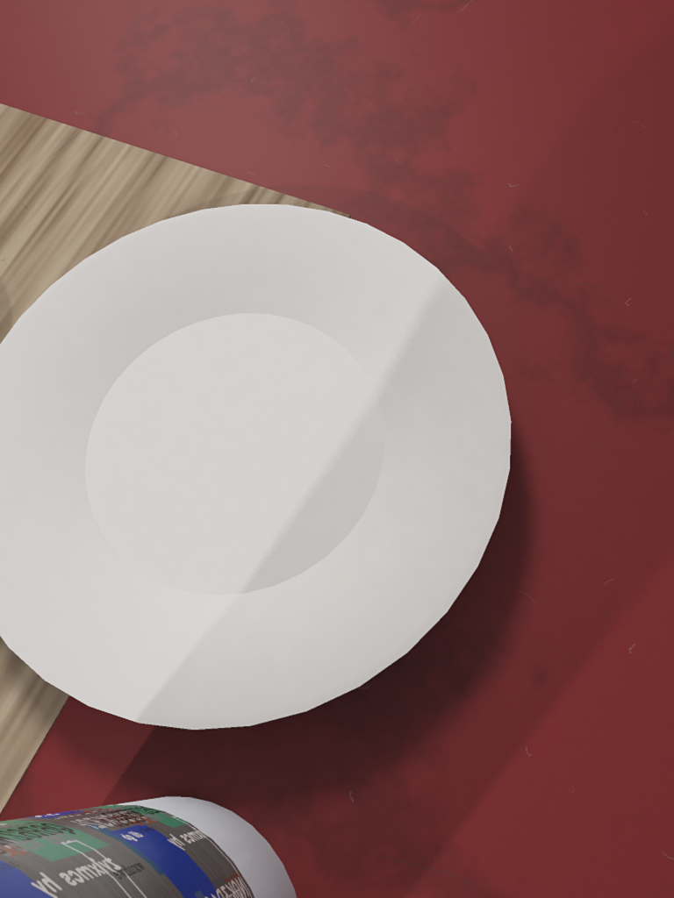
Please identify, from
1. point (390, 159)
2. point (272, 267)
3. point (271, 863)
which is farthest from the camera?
point (390, 159)

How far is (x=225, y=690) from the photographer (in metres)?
0.203

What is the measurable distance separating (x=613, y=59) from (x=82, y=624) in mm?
295

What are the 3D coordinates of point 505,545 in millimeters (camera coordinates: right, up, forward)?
(52, -30, 226)

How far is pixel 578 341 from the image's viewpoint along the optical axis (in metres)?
0.250

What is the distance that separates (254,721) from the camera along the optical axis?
0.198 m

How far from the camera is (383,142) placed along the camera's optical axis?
29.5cm

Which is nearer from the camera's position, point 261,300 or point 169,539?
point 169,539

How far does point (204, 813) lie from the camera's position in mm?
187

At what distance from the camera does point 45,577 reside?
225 mm

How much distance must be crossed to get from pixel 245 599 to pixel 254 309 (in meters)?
0.105

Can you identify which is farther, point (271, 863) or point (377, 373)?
point (377, 373)

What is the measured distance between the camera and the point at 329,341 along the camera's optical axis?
0.839 ft

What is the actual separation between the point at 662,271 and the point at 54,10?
0.306 m

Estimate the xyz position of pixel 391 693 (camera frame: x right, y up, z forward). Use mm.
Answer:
(16, -71, 213)

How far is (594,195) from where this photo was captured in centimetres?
27.3

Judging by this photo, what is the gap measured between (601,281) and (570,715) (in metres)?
0.147

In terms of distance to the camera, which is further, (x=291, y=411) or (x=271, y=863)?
(x=291, y=411)

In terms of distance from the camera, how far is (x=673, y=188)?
270 mm

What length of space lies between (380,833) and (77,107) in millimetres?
311

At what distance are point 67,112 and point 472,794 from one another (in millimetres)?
314

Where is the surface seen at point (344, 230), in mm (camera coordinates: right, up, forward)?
(3, 78, 259)

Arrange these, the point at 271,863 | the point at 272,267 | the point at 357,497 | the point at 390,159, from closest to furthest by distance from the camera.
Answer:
the point at 271,863, the point at 357,497, the point at 272,267, the point at 390,159
